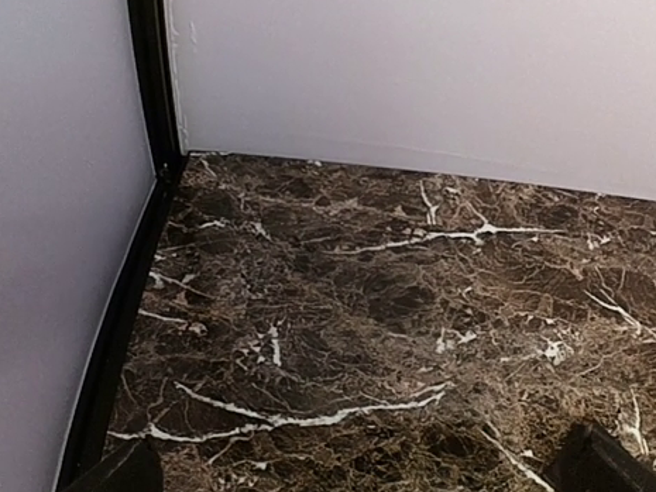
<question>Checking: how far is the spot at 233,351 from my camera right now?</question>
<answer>Roughly 0.412 m from the viewpoint.</answer>
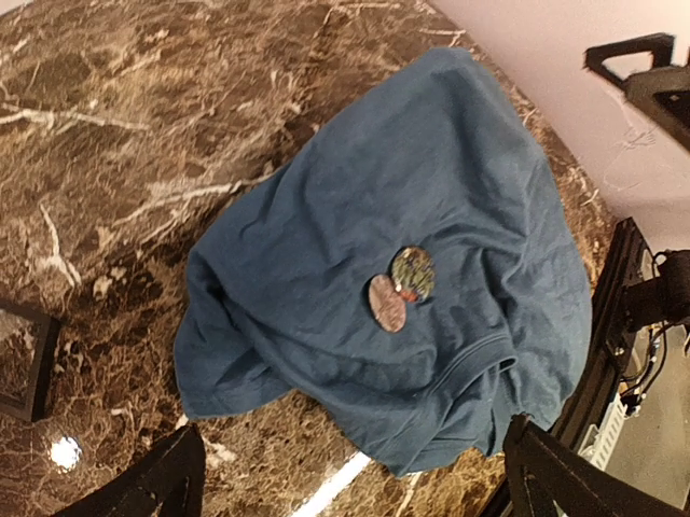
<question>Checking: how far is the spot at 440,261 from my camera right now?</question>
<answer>Roughly 0.298 m from the viewpoint.</answer>
